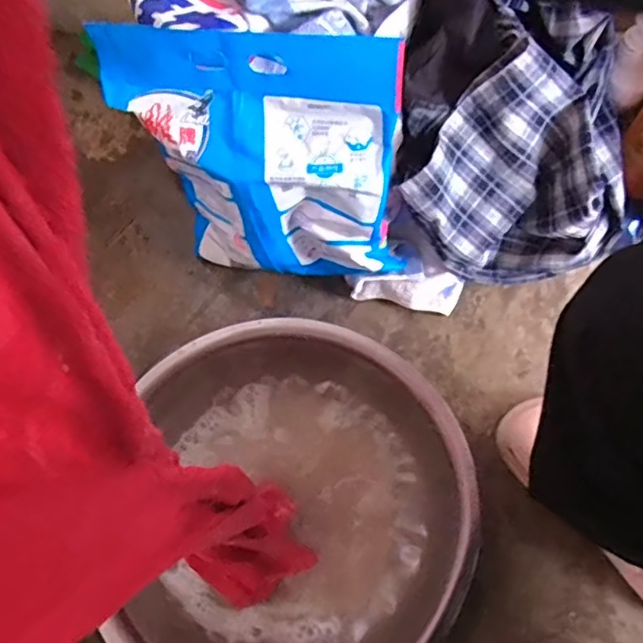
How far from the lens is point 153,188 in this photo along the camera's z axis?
75.7 cm

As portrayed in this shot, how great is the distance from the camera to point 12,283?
0.212m

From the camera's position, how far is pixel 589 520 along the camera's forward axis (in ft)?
1.697

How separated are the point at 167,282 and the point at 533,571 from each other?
1.698 ft

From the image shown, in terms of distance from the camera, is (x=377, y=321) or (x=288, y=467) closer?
(x=288, y=467)

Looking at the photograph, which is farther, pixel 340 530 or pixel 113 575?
pixel 340 530

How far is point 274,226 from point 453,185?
0.191 meters

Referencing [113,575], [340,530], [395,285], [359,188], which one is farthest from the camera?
[395,285]

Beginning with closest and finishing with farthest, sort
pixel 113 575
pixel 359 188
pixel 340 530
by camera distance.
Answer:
pixel 113 575 → pixel 359 188 → pixel 340 530

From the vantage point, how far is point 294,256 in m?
0.662

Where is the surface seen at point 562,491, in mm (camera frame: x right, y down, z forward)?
(202, 143, 506)

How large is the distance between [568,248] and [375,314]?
22.9cm

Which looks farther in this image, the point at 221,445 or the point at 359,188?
the point at 221,445

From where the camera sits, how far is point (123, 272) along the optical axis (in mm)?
734

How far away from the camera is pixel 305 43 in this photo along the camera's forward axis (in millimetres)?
478

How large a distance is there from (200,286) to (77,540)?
469 mm

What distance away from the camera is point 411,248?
700mm

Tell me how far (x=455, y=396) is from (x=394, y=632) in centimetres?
25.0

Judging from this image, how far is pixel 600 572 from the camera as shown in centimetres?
61.1

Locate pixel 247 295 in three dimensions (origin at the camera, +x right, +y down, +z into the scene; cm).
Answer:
(-8.9, -3.2, 72.7)

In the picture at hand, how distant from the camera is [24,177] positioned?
0.651 feet

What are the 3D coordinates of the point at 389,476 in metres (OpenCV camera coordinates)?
(0.072, 0.163, 0.633)

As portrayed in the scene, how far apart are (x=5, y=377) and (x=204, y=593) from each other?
450 millimetres
